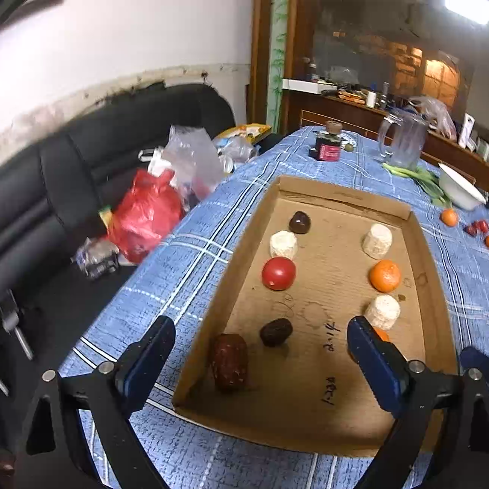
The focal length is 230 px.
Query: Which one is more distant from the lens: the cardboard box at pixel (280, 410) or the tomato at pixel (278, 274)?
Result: The tomato is deeper.
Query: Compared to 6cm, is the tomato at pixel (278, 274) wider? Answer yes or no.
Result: no
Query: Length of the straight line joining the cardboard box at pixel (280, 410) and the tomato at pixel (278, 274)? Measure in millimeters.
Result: That's roughly 113mm.
